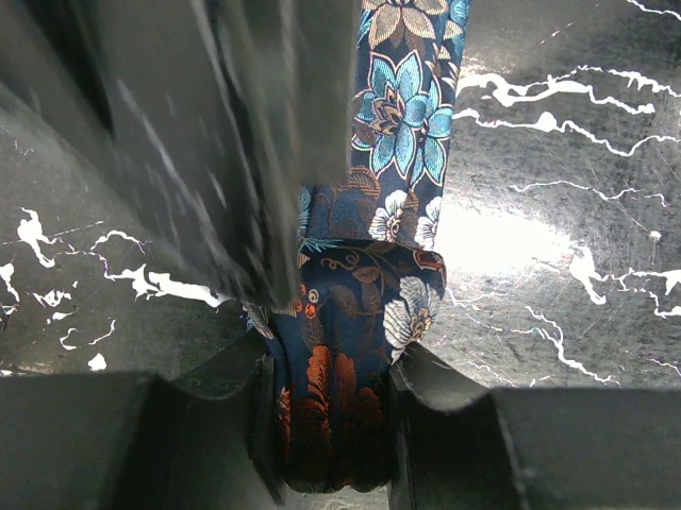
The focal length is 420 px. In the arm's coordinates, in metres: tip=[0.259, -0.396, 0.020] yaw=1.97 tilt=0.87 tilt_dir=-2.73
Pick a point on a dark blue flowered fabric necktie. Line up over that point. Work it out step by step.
Dark blue flowered fabric necktie: pixel (372, 271)
Where the gripper would land: (336, 312)
Error right in the image ≈ 0.009 m
Error up in the image ≈ 0.016 m
Image right, in the arm's axes = (cos(yaw), sin(yaw)) = (cos(1.97), sin(1.97)) = (-0.389, 0.921)
Image up, in the arm's axes = (-sin(yaw), cos(yaw)) = (-0.921, -0.389)
Move = error right × image right + error up × image up = 0.009 × (-0.389, 0.921) + 0.016 × (-0.921, -0.389) = (-0.018, 0.002) m
New position = tip + move = (0.259, -0.396) + (-0.018, 0.002) = (0.241, -0.394) m
Length of the move = √((-0.018)² + 0.002²) = 0.018 m
Lined up before the move (within 0.02 m)? 0.018 < 0.02, so yes
